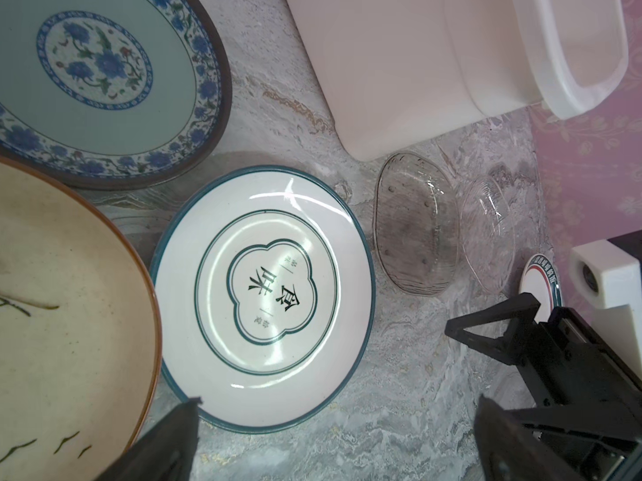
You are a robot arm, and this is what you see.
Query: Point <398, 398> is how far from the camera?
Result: Point <398, 398> sits about 305 mm away.
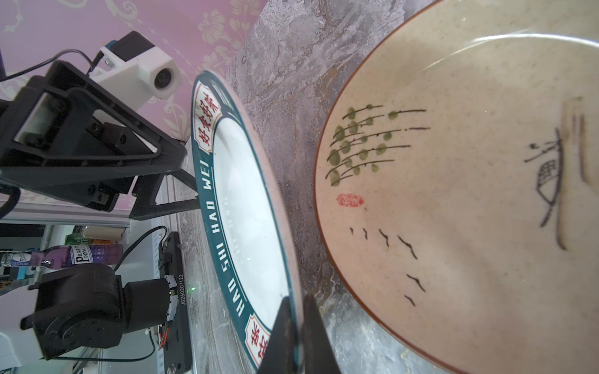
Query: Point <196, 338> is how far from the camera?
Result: Point <196, 338> sits about 306 mm away.
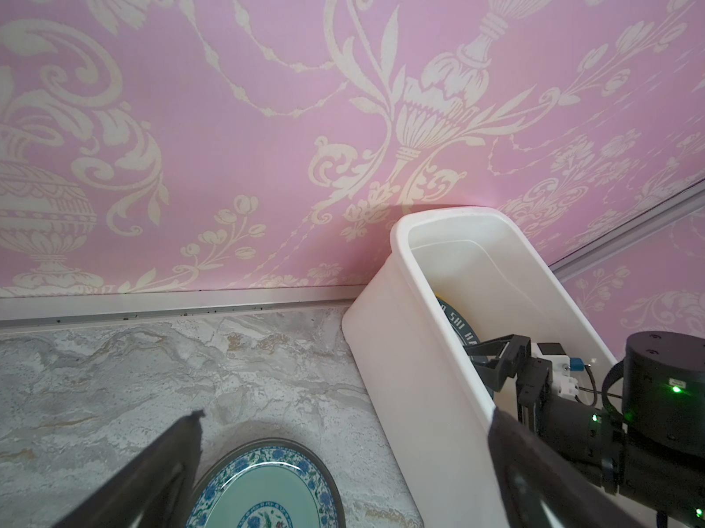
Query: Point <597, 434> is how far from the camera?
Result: Point <597, 434> sits about 245 mm away.
